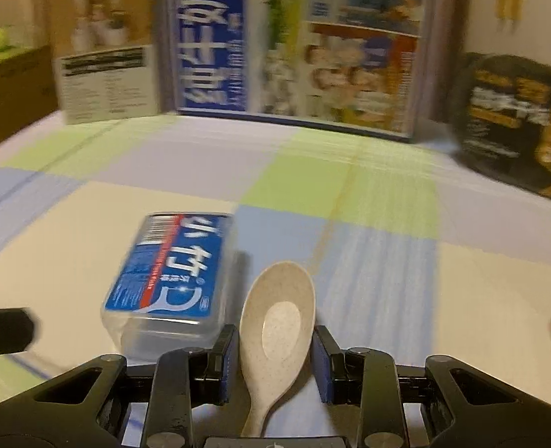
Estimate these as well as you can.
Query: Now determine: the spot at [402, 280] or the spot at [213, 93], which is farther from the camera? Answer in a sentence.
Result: Comparing the spot at [213, 93] and the spot at [402, 280], the more distant object is the spot at [213, 93].
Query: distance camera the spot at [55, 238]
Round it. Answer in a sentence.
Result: In this image, the depth of the spot at [55, 238] is roughly 23 centimetres.
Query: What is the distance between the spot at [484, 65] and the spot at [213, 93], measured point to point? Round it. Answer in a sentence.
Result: A string stretched from the spot at [484, 65] to the spot at [213, 93] would measure 29 centimetres.
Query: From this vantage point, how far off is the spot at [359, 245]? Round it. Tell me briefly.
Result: The depth at the spot at [359, 245] is 23 centimetres.
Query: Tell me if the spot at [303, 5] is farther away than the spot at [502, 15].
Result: No
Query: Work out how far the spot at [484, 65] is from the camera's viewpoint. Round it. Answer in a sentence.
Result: The spot at [484, 65] has a depth from the camera of 30 centimetres.
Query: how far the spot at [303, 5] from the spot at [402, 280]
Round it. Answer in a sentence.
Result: The spot at [402, 280] lies at a distance from the spot at [303, 5] of about 28 centimetres.
